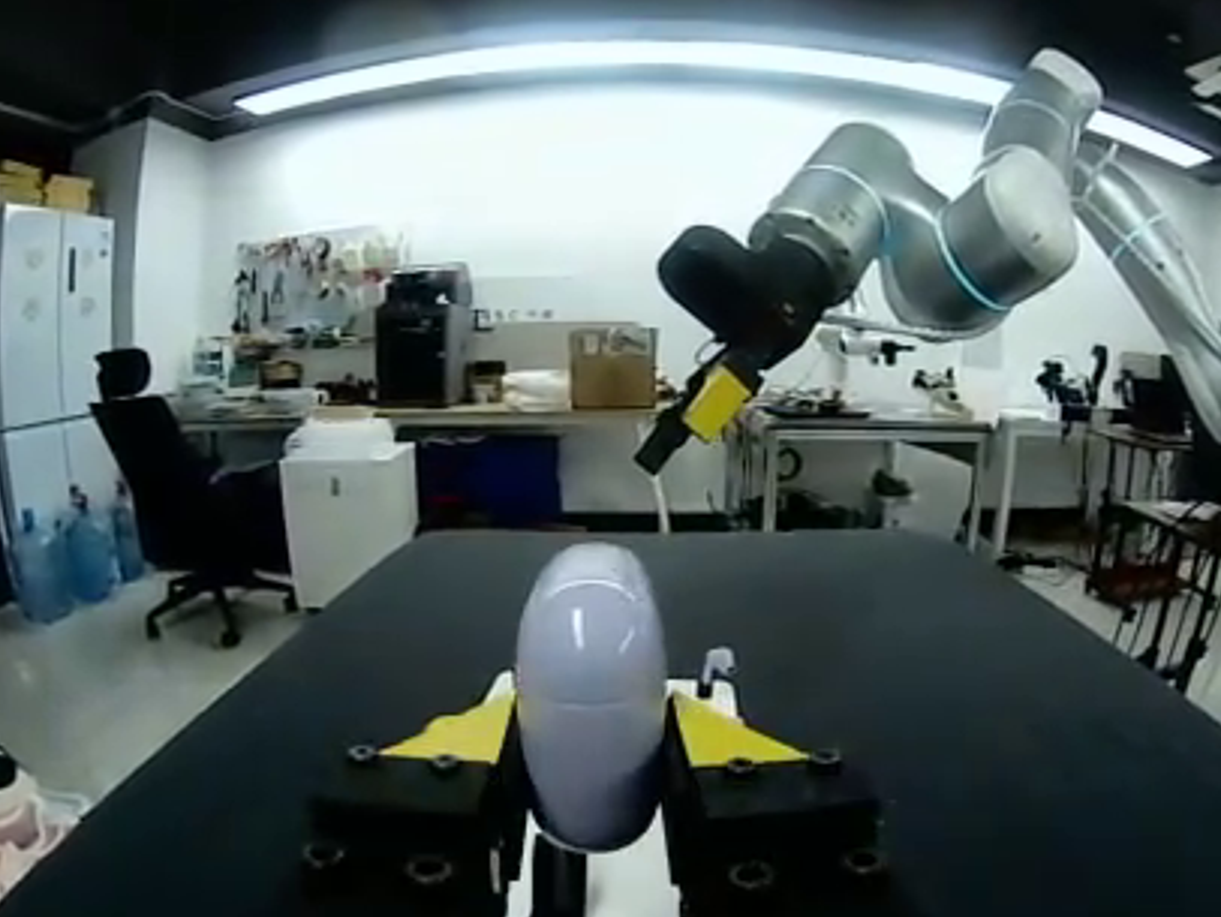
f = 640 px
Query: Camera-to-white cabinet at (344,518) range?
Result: ~86.7 inches
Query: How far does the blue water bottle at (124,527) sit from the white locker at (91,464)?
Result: ~18.6 inches
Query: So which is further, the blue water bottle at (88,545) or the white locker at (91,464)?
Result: the white locker
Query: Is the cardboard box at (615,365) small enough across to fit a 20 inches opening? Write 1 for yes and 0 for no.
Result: 1
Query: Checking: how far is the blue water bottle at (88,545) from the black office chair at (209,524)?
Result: ~35.9 inches
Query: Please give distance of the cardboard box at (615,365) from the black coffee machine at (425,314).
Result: ~34.9 inches
